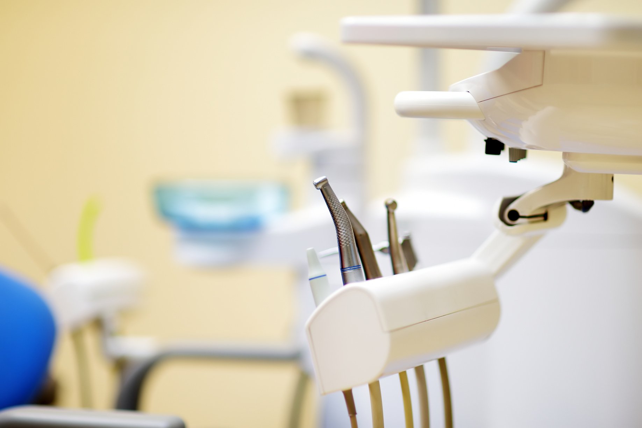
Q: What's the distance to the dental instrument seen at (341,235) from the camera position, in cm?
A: 84.1 centimeters.
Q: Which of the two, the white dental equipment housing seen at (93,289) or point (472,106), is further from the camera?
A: The white dental equipment housing seen at (93,289) is the more distant one.
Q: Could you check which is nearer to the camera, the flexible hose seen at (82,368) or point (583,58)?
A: point (583,58)
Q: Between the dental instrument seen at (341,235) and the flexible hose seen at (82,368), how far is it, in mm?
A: 853 millimeters or so.
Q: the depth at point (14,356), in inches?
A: Depth: 43.8 inches.
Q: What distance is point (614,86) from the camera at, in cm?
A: Depth: 78.9 centimeters.
